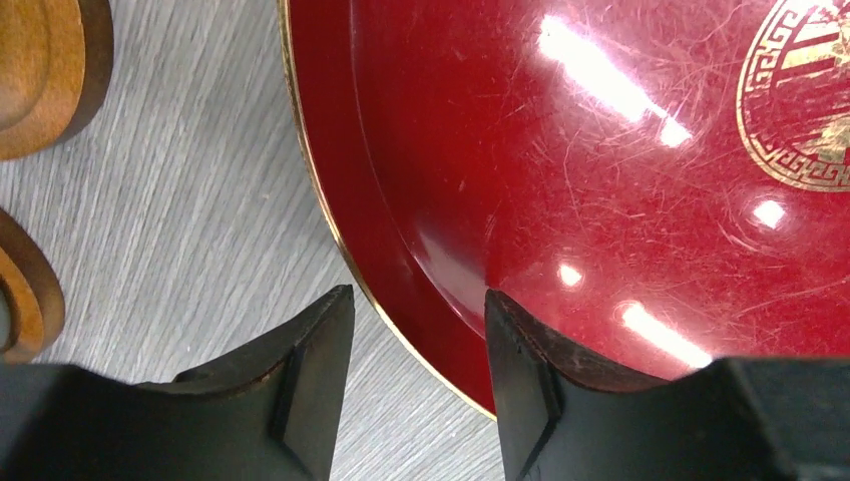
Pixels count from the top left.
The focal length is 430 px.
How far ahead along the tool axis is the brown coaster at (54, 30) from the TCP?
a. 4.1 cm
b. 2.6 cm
a
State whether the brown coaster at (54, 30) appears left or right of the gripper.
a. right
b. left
b
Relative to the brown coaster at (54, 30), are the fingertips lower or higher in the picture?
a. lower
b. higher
a
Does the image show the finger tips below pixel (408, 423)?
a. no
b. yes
a
